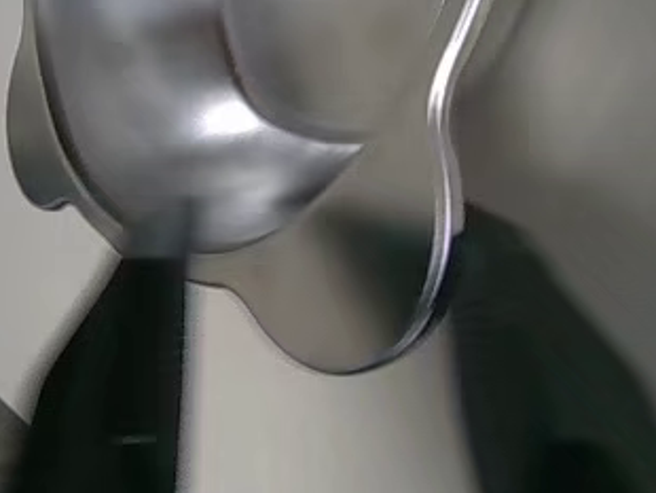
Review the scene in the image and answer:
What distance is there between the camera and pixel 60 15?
6.44 inches

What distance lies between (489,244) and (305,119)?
7.8 centimetres

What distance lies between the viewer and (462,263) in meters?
0.089

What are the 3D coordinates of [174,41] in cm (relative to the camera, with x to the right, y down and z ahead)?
(-3.2, -4.4, 17.3)

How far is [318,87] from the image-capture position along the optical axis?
6.23 inches

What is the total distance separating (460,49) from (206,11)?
98 millimetres

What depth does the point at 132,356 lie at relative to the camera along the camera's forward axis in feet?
0.265

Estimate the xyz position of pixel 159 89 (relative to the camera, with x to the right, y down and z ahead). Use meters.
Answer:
(-0.035, -0.033, 0.170)

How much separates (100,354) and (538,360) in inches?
1.64

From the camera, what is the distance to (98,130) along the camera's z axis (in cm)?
16.0

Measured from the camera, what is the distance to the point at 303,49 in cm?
16.2

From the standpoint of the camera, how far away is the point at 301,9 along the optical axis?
0.161 m

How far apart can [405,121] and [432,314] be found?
22 millimetres

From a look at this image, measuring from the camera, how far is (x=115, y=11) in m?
0.169

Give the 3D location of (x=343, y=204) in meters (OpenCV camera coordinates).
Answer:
(0.002, -0.005, 0.097)

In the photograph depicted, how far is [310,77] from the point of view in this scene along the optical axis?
16.0cm
